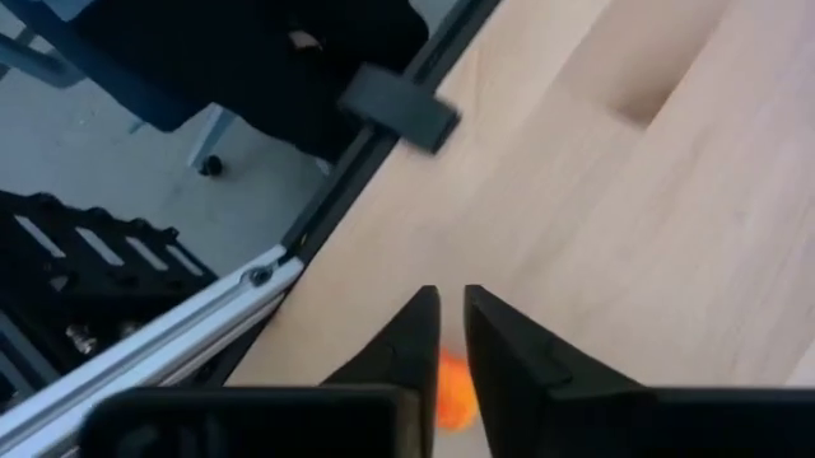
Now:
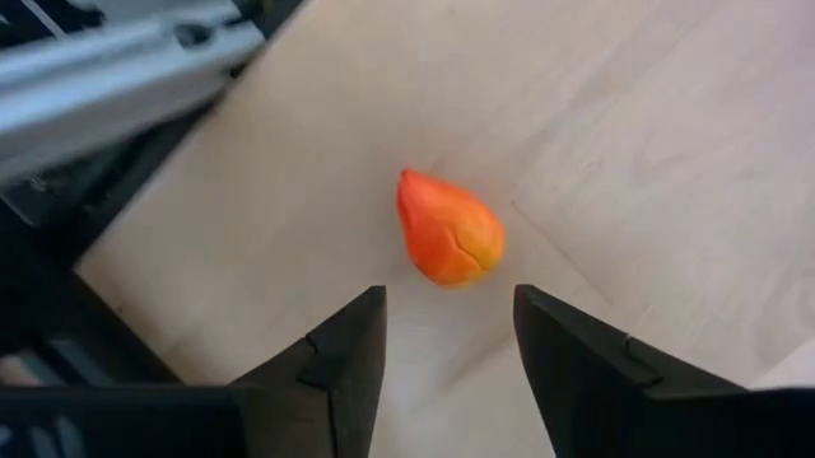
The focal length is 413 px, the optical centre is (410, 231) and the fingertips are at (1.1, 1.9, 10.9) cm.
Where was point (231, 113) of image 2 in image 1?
[284, 319]
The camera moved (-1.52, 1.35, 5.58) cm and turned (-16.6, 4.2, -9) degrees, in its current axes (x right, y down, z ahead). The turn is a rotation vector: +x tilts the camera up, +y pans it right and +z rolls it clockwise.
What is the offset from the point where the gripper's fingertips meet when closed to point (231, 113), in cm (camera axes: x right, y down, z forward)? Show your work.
Match in image 1: (284, 319)
Lens distortion: small
Without the rotation = (284, 319) rotated by (16.6, -4.2, 9) degrees = (249, 176)
Parallax in y = 176 - 113 = 63 px
Pixels from centre = 176 - 231 = -55 px
Depth = (focal length × move down - pixels from centre × move ahead) / parallax = (413 × 1.35 - (-55) × 5.58) / 63 = (557.55 - (-306.9)) / 63 = 864.45 / 63 = 13.7 cm
Right of the camera = (x - centre x) × depth / focal length = (231 - 410) × 13.7 / 413 = -5.9 cm
Down from the camera = (y - centre y) × depth / focal length = (113 - 231) × 13.7 / 413 = -3.9 cm
Offset = (right, down, depth) - fingertips = (-5.9, -3.9, 13.7) - (1.1, 1.9, 10.9) = (-7.0, -5.8, 2.8) cm
Between the fingers? no
